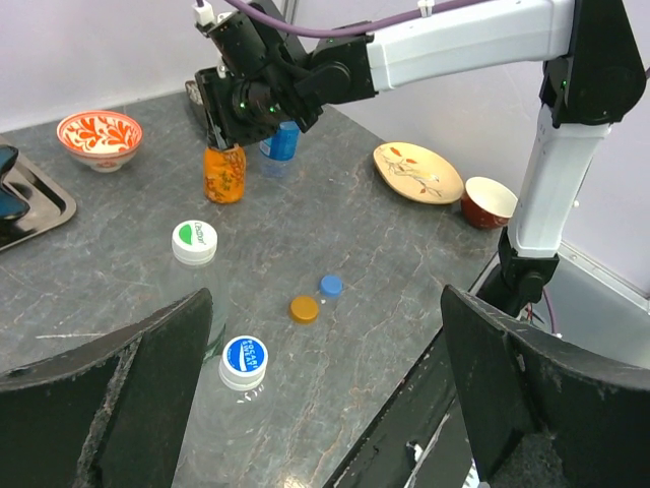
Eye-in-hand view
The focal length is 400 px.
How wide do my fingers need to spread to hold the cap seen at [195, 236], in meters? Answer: Close to 0.031 meters.
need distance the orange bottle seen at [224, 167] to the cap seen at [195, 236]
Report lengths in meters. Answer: They're about 0.329 meters apart.
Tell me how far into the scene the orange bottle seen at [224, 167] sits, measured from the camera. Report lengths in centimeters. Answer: Maybe 59.6 centimeters.
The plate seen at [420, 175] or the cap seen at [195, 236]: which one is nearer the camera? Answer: The cap is closest.
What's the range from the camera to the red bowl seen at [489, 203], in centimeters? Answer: The red bowl seen at [489, 203] sits about 80.5 centimeters away.
